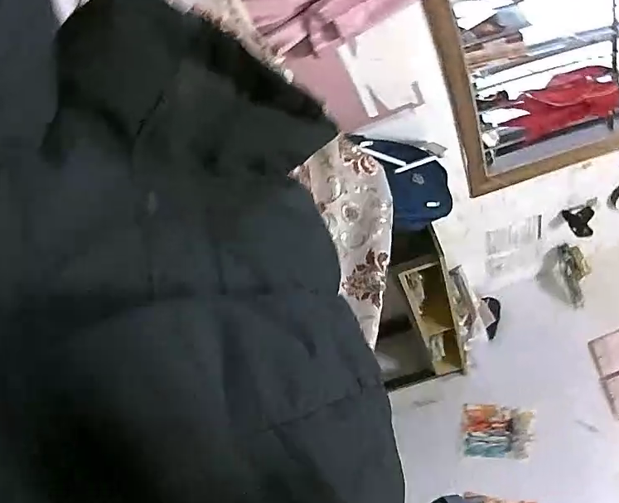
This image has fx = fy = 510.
Q: Less than 0.92m between the lens and the small shelf located at (428, 309)? True or false?
A: false
Q: What distance separates the spot at pixel (493, 381) from the camera? Reply in plain English.
A: From the viewpoint of this photo, the spot at pixel (493, 381) is 2.30m away.
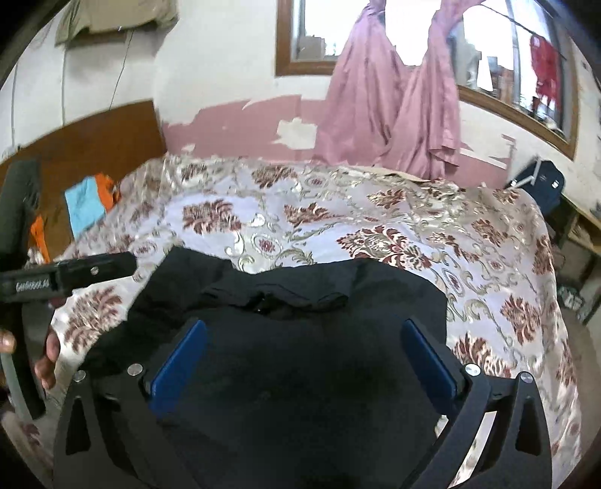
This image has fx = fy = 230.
Q: Less than 0.3m between the lens and the spot at pixel (335, 211)? True or false?
A: false
Q: What distance separates the spot at pixel (287, 119) from the camera? Reply in plain English.
A: From the viewpoint of this photo, the spot at pixel (287, 119) is 1.02m away.
